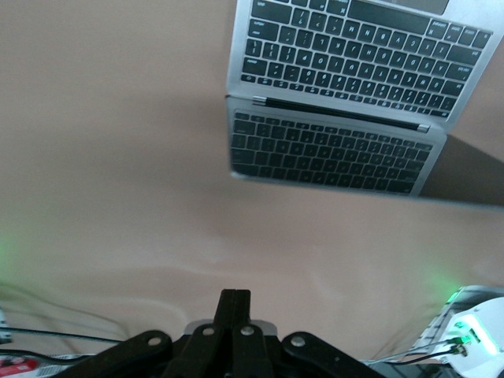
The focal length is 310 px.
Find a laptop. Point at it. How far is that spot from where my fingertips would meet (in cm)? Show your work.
Where the fingertips would meet: pixel (235, 307), depth ≈ 16.4 cm
Laptop: pixel (349, 90), depth ≈ 36.0 cm
Ahead = object depth - fingertip depth = 36.0 - 16.4 = 19.6 cm
Right of the fingertips ≈ 12.3 cm
Down from the fingertips ≈ -18.2 cm
Straight-line distance = √(ahead² + right² + down²) = √(19.6² + 12.3² + (-18.2)²) = 29.4 cm
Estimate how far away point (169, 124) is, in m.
0.364
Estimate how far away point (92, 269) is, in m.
0.470
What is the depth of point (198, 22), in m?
0.311
